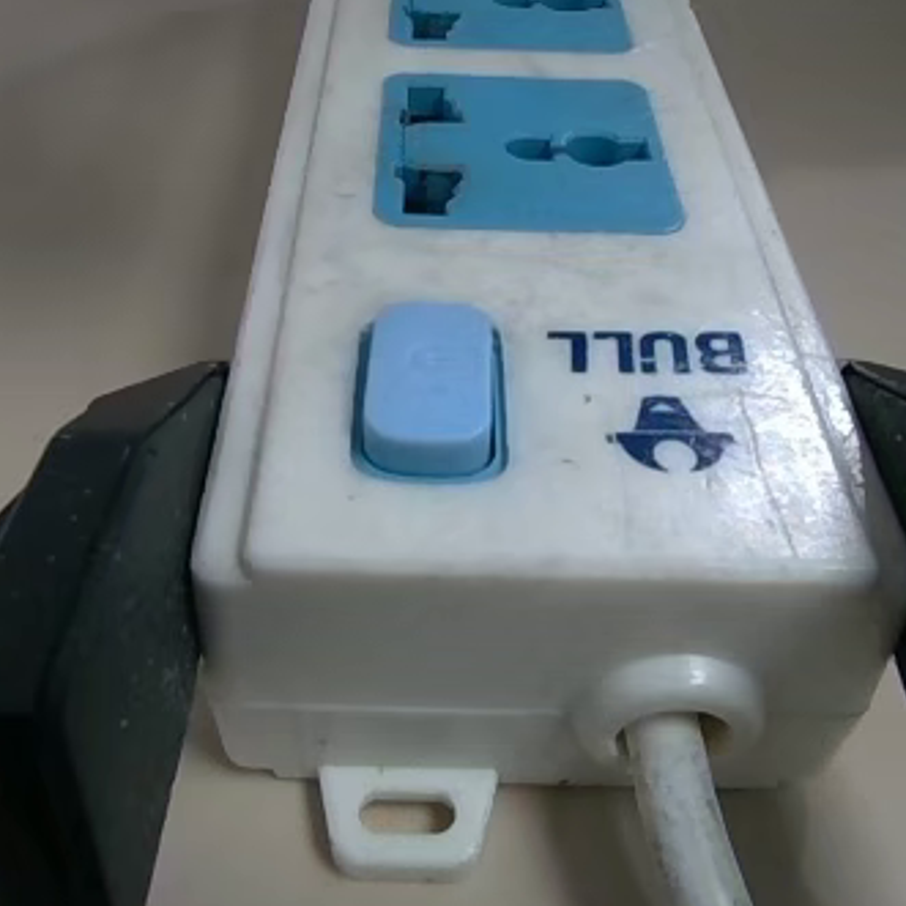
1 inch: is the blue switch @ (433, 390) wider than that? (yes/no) no
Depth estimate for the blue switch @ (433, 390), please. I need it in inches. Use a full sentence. The blue switch @ (433, 390) lies at roughly 3.6 inches from the camera.
